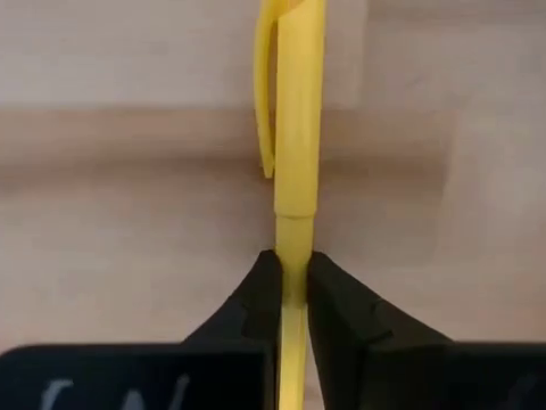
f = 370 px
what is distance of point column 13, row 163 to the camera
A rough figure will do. The picture puts point column 13, row 163 at a depth of 0.12 m.
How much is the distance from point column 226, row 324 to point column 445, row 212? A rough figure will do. The distance from point column 226, row 324 to point column 445, row 212 is 0.08 m.
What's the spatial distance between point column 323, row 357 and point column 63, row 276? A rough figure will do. Going straight from point column 323, row 357 to point column 63, row 276 covers 0.10 m.
